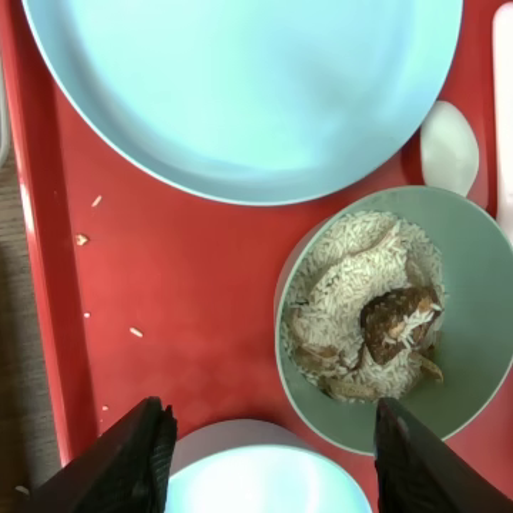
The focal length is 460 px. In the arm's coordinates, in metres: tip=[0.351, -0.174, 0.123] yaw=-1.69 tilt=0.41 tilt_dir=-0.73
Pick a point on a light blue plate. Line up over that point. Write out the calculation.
Light blue plate: at (260, 97)
Going straight down, the gripper lands at: (205, 295)
Error right in the image ≈ 0.025 m
Error up in the image ≈ 0.093 m
Image right, in the arm's axes = (cos(yaw), sin(yaw)) = (cos(-1.69), sin(-1.69)) = (-0.119, -0.993)
Image up, in the arm's axes = (-sin(yaw), cos(yaw)) = (0.993, -0.119)
Move = error right × image right + error up × image up = 0.025 × (-0.119, -0.993) + 0.093 × (0.993, -0.119) = (0.089, -0.036) m
New position = tip + move = (0.351, -0.174) + (0.089, -0.036) = (0.440, -0.210) m
Length of the move = √(0.089² + (-0.036)²) = 0.096 m
Already lined up (within 0.02 m)? 0.096 ≥ 0.02, so no
